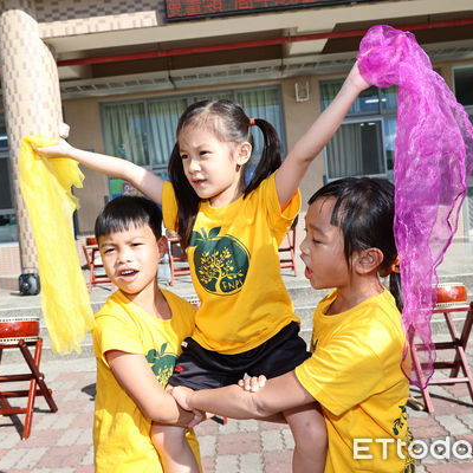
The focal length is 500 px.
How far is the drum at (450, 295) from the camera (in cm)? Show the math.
Endpoints: (436, 295), (468, 295)
Real size ≈ 23.3 cm
Size in the image = 468 − 436 = 32 px
Depth = focal length × real size ÷ size in the image = 500 × 23.3 ÷ 32 = 364.1 cm
